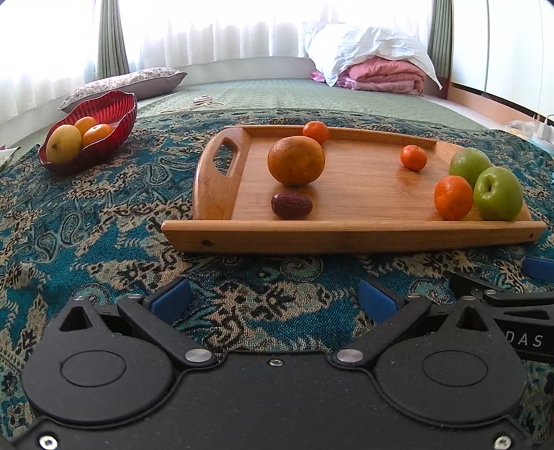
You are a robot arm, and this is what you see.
Q: camera to pixel [293, 44] distance pls
A: 1954 mm B: 2848 mm C: 1340 mm
A: C
Q: Between pixel [449, 146] and pixel [367, 307], what's closest to the camera?
A: pixel [449, 146] B: pixel [367, 307]
A: B
Q: what depth is pixel [224, 289] at
A: 373 mm B: 152 mm C: 238 mm
A: B
Q: Which is the more faraway one, pixel [364, 133] or pixel [288, 218]?
A: pixel [288, 218] B: pixel [364, 133]
A: B
Q: Give me the depth of pixel [197, 53].
A: 1339 mm B: 2355 mm
A: A
